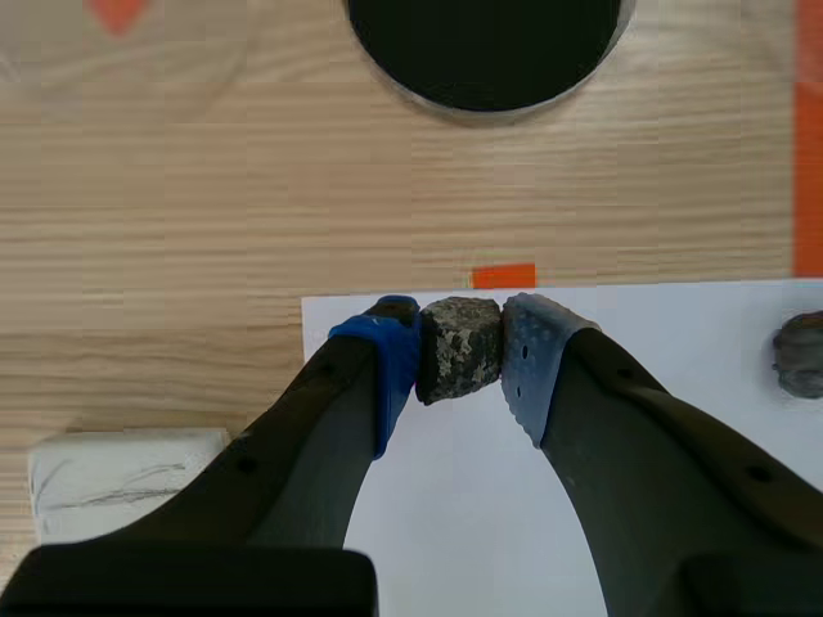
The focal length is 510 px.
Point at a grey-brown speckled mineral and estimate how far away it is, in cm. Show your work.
Location: (459, 348)
Edge pixels: (457, 398), (463, 297)
Size in the image = √((463 − 457)² + (398 − 297)²) = 101 px
Actual size ≈ 3.0 cm
Distance = focal length × actual size / size in the image = 510 × 3.0 / 101 = 15.1 cm
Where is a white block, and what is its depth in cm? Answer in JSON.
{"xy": [122, 477], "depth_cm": 15.4}
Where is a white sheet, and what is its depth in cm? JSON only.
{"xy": [669, 348], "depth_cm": 16.0}
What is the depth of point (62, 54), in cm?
15.8
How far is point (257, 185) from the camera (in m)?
0.160
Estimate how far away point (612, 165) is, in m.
0.157
